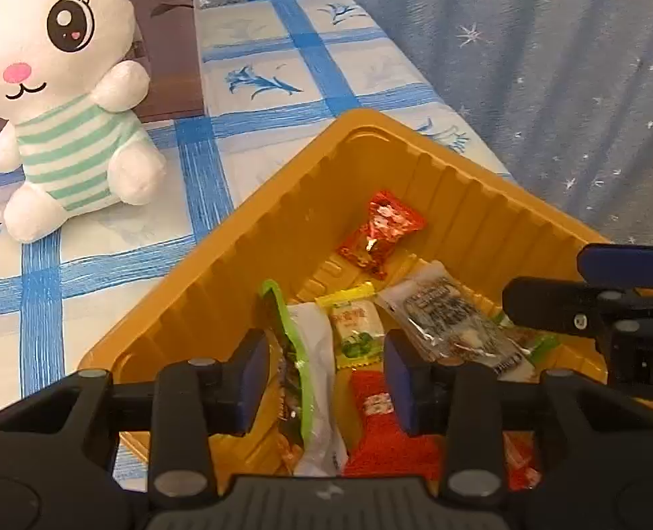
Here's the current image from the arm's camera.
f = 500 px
farther-by the yellow-green packet @ column 355, row 331 vs the red packet @ column 382, row 432	0.042 m
camera distance the red candy @ column 382, row 230 minus the orange tray @ column 234, row 264	0.051 m
measured depth of the white plush rabbit @ column 60, row 62	0.223 m
